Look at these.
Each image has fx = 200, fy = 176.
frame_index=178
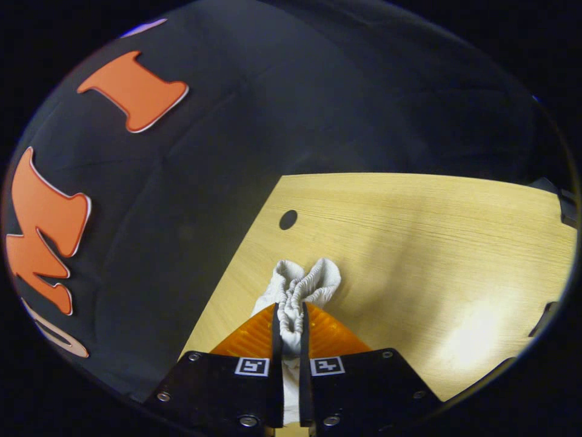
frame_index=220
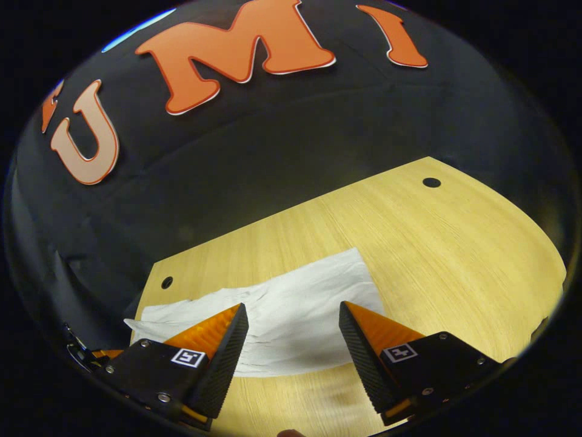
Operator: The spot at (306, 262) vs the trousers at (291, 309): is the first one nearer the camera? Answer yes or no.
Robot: No.
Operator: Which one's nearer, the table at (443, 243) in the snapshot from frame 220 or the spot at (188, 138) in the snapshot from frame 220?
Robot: The table at (443, 243) in the snapshot from frame 220.
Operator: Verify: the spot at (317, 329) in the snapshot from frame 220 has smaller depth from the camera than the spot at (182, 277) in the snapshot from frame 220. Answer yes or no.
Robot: Yes.
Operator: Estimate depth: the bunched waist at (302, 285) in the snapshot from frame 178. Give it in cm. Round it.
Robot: 16 centimetres.
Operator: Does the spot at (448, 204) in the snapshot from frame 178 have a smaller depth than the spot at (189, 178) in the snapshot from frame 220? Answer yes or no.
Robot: Yes.
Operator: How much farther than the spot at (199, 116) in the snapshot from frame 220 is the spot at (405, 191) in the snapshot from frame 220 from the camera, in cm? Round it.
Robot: 14 centimetres.
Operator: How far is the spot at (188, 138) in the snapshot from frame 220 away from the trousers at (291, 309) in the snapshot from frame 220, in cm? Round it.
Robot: 44 centimetres.
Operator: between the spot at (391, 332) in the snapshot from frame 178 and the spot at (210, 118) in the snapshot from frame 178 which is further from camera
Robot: The spot at (210, 118) in the snapshot from frame 178.
